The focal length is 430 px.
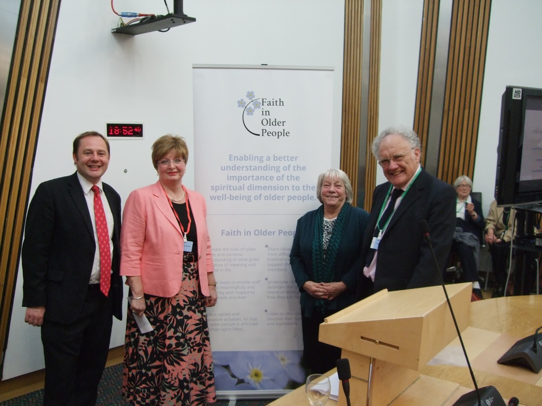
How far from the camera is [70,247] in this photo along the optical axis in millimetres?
2180

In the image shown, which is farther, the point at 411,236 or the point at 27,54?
the point at 27,54

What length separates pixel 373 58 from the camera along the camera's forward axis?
510 centimetres

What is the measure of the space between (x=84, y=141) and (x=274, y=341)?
66.5 inches

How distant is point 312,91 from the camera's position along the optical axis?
107 inches

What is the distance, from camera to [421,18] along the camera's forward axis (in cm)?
529

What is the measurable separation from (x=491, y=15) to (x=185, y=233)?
187 inches

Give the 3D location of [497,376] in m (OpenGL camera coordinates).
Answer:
(0.81, -0.62, -1.53)

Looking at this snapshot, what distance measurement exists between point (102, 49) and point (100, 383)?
2492 mm

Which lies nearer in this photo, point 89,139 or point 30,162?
point 89,139

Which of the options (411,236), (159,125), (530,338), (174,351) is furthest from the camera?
(159,125)

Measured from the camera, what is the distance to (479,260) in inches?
210

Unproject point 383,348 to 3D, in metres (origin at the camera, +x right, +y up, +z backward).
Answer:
(0.29, -0.37, -1.10)

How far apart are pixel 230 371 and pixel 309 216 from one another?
114 cm

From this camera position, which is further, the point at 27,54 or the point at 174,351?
the point at 27,54

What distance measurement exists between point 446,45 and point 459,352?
15.0ft

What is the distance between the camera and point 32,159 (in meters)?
2.94

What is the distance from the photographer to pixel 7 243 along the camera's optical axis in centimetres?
284

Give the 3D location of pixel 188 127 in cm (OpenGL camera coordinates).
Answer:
(-73, 68, -384)

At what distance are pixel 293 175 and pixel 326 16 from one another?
2.65 metres

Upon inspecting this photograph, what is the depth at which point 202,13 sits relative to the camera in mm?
3881

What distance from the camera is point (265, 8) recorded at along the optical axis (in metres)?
4.21

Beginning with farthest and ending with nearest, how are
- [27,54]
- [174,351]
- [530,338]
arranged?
[27,54]
[174,351]
[530,338]
